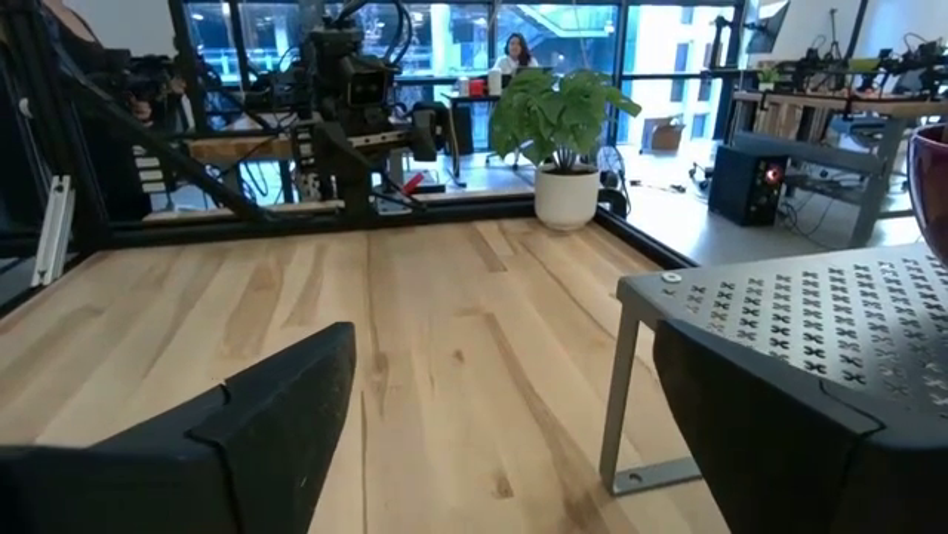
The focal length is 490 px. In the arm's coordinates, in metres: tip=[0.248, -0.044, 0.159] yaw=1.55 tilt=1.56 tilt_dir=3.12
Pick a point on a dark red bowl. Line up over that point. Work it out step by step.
Dark red bowl: at (926, 147)
Going straight down, the gripper lands: below the image
Error right in the image ~ 0.151 m
Error up in the image ~ 0.078 m
Image right, in the arm's axes = (cos(yaw), sin(yaw)) = (cos(1.55), sin(1.55)) = (0.021, 1.000)
Image up, in the arm's axes = (-sin(yaw), cos(yaw)) = (-1.000, 0.021)
Move = error right * image right + error up * image up = 0.151 * (0.021, 1.000) + 0.078 * (-1.000, 0.021) = (-0.075, 0.153) m
Target = tip + move = (0.248, -0.044) + (-0.075, 0.153) = (0.173, 0.109) m
Distance to move = sqrt((-0.075)**2 + 0.153**2) = 0.170 m
Lined up before the move (within 0.02 m)? 0.170 >= 0.02, so no
